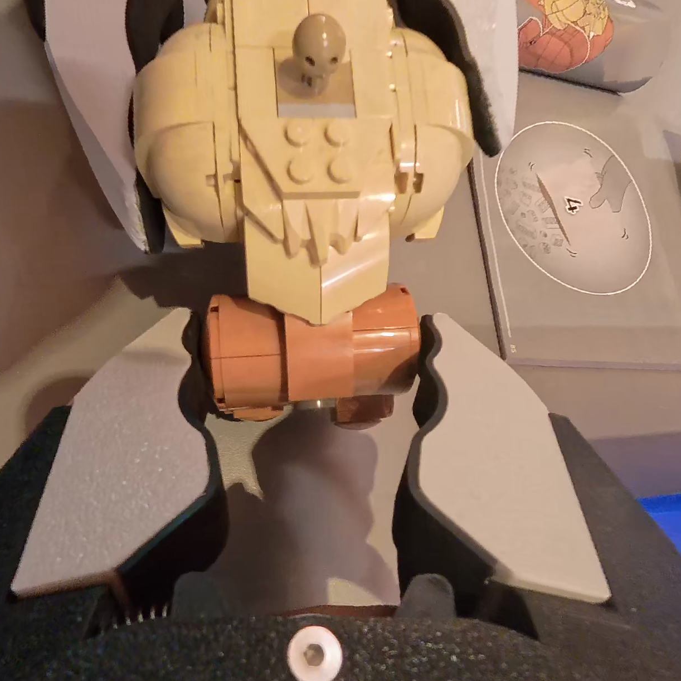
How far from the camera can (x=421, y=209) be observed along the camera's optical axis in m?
0.11

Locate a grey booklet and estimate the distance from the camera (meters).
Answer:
[589,275], 0.256 meters

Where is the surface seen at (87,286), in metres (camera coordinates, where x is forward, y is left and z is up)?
(0.168, 0.099, 0.021)

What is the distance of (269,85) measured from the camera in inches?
3.78

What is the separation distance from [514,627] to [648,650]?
0.59 inches

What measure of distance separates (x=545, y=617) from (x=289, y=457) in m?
0.12

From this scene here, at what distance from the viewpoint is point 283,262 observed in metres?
0.10

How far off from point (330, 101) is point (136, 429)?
7.8 centimetres

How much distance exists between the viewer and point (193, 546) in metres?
0.07

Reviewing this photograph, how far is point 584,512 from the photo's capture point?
73 mm

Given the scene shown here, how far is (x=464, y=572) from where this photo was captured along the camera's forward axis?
0.221ft

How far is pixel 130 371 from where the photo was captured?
9.5 centimetres

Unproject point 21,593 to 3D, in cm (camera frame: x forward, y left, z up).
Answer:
(5.5, 4.2, -3.3)

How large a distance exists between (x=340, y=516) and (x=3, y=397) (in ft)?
0.42

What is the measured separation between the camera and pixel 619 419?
233 millimetres
